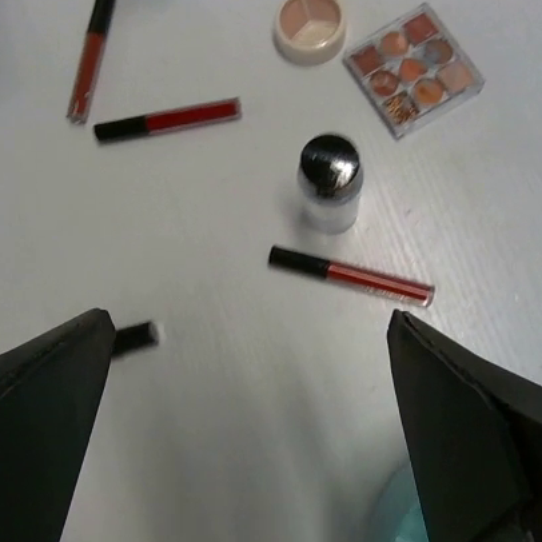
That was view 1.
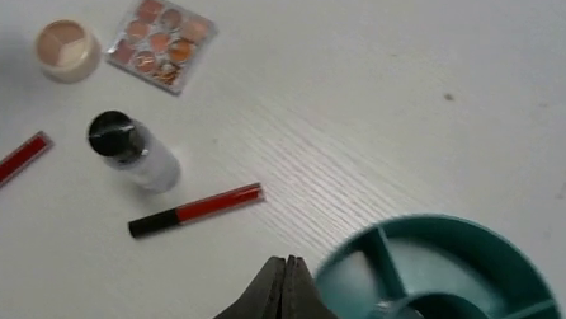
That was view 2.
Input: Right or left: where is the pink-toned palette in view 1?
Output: right
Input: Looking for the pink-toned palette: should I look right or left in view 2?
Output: left
